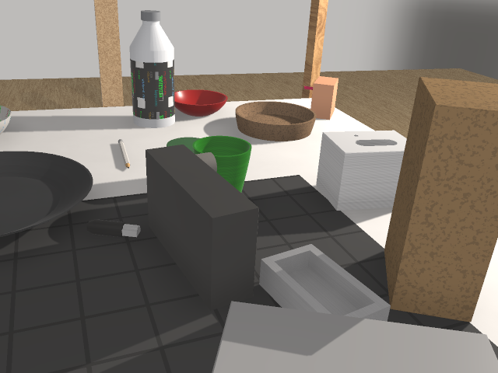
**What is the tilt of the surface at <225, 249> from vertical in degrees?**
About 0 degrees.

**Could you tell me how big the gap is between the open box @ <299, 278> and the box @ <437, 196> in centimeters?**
About 2.4 cm.

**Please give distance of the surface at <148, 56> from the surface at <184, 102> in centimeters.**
About 16.7 cm.

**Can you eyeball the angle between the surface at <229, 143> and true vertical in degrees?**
About 6 degrees.

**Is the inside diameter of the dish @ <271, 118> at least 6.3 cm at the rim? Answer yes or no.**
Yes.

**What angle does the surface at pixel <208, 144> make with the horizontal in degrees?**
About 83 degrees.

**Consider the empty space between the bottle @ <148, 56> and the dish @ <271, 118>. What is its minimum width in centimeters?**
About 10.1 cm.

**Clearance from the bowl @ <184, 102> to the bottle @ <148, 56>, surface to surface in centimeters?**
About 0.6 cm.

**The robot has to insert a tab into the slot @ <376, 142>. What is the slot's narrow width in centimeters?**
About 2.0 cm.

